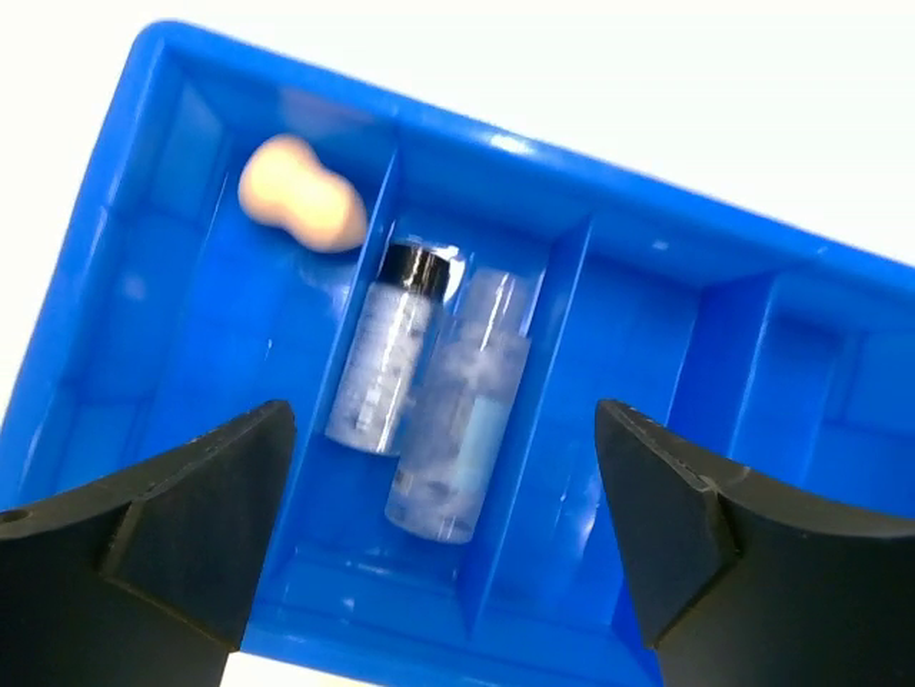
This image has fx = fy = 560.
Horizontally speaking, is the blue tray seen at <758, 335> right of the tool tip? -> Yes.
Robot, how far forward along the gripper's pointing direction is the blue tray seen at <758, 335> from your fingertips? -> 6.5 centimeters.
